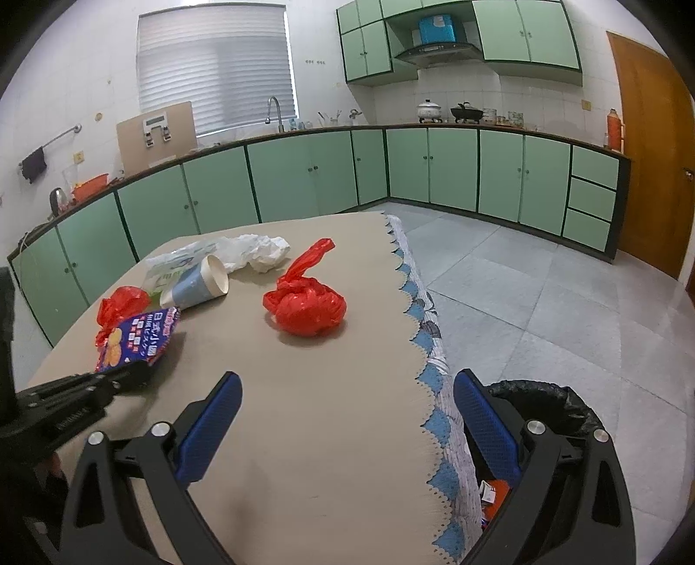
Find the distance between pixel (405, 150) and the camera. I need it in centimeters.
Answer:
212.4cm
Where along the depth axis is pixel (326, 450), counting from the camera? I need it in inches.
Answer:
5.3in
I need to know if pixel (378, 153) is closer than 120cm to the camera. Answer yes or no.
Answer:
no
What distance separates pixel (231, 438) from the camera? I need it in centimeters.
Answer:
14.2cm
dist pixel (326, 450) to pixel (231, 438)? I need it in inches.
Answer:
2.5in
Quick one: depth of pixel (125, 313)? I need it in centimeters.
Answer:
22.0cm
